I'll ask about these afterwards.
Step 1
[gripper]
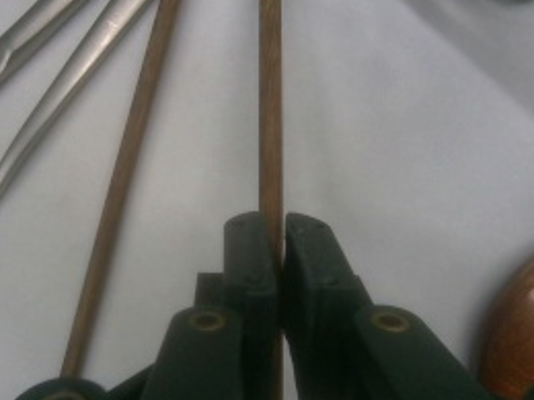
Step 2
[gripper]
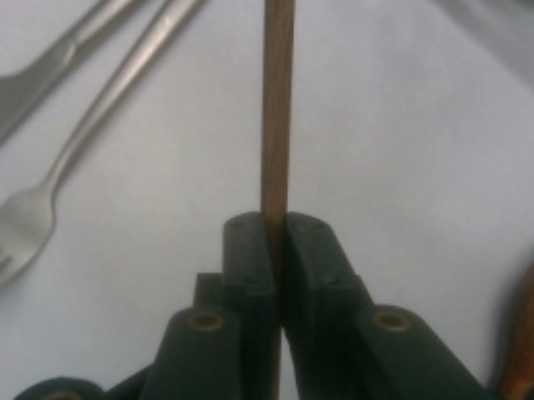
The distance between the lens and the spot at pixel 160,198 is 16.2 centimeters.
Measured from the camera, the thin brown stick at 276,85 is 9.1 centimeters away.
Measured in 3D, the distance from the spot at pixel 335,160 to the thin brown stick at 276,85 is 7.5 centimeters.
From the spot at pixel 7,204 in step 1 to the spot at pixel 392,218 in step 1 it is 12.8 centimeters.
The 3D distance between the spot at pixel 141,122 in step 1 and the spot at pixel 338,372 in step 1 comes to 11.1 centimeters.
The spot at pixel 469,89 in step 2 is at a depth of 16.5 centimeters.
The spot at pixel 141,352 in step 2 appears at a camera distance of 15.5 centimeters.
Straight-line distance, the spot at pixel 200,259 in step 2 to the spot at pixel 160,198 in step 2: 2.7 centimeters.
